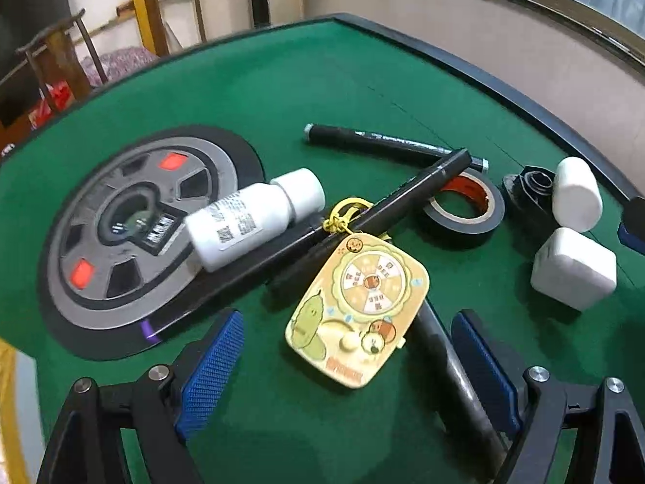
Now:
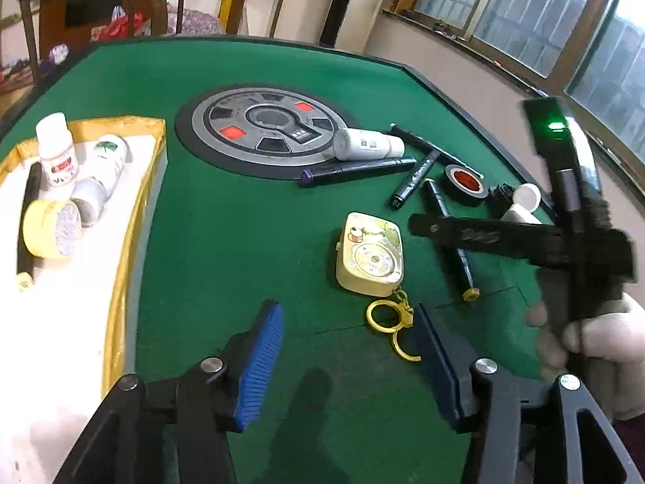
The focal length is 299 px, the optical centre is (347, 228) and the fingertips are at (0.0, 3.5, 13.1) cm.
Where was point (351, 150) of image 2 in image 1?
[208, 260]
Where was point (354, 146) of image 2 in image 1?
[208, 251]
